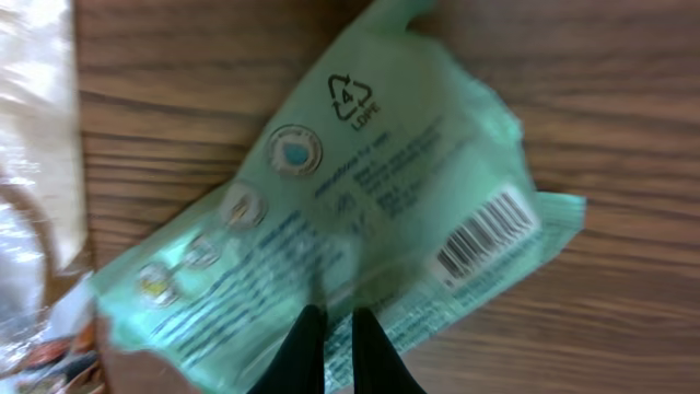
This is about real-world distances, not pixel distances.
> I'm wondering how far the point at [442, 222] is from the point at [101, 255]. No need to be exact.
approx. 121 mm
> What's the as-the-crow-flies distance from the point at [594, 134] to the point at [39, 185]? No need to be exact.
approx. 163 mm
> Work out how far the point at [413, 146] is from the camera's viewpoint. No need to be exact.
approx. 88 mm
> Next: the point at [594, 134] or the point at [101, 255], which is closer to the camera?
the point at [594, 134]
